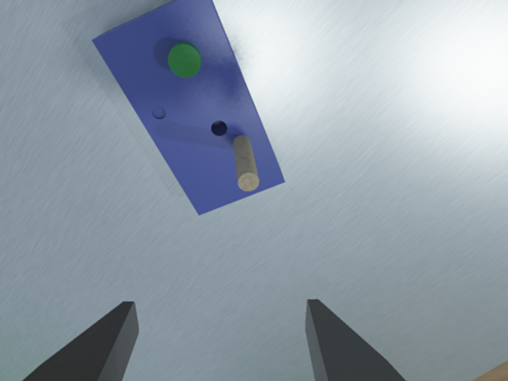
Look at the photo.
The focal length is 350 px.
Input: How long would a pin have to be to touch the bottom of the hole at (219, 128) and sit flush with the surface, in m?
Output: 0.021
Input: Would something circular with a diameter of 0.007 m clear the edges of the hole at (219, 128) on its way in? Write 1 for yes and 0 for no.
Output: 1
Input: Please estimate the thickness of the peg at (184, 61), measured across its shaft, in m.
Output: 0.022
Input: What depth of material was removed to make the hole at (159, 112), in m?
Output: 0.003
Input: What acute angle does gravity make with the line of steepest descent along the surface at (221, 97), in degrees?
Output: 90
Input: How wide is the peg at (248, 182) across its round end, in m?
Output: 0.014
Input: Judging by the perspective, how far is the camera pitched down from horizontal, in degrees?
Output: 57
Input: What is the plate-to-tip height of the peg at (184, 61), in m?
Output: 0.011
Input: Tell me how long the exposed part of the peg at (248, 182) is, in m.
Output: 0.062
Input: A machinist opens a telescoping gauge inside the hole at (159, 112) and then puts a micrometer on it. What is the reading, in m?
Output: 0.010
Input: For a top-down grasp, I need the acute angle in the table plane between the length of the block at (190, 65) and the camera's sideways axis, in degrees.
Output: 69
